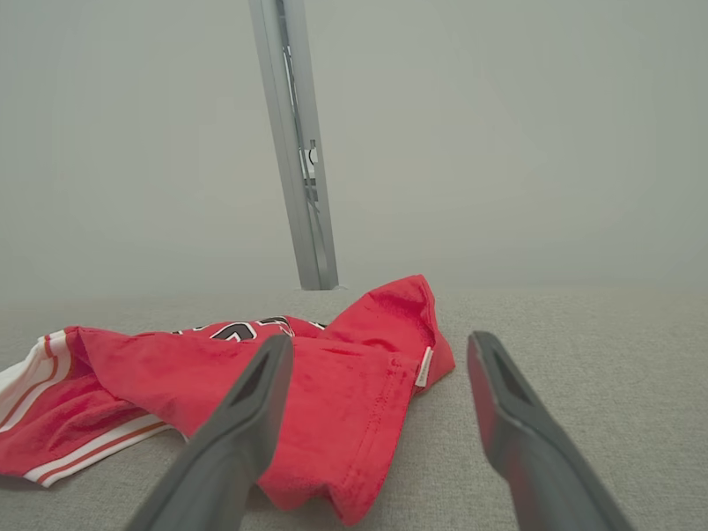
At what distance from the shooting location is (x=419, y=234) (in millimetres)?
746

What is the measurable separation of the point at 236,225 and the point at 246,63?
259mm

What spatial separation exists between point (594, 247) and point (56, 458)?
2.395ft

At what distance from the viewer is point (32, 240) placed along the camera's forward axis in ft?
2.91

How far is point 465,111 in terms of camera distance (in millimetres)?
663

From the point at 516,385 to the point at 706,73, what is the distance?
0.72m

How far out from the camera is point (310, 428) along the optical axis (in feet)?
0.68

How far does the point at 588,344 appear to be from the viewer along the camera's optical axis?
1.104ft

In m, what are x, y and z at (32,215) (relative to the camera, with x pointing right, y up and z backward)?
(-0.619, 0.095, -0.864)

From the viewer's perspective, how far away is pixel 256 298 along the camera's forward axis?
50.4 cm

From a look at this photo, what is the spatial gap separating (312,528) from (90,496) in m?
0.14

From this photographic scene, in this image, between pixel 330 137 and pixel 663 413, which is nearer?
pixel 663 413

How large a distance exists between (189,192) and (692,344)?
746 millimetres

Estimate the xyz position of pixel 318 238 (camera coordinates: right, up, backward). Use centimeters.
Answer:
(-6.4, 4.8, -78.9)

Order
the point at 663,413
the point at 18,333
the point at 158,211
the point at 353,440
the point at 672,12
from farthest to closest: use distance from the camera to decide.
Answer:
the point at 158,211
the point at 672,12
the point at 18,333
the point at 663,413
the point at 353,440

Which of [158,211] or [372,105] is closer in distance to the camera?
[372,105]

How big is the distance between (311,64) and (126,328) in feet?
1.53

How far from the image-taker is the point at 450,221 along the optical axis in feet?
2.38

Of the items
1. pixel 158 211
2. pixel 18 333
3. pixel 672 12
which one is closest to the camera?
pixel 18 333

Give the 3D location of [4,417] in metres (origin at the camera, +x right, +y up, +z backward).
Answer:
(-0.247, -0.107, -0.302)

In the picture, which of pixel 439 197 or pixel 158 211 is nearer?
pixel 439 197

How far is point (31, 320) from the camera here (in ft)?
1.64

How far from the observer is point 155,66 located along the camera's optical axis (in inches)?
28.29
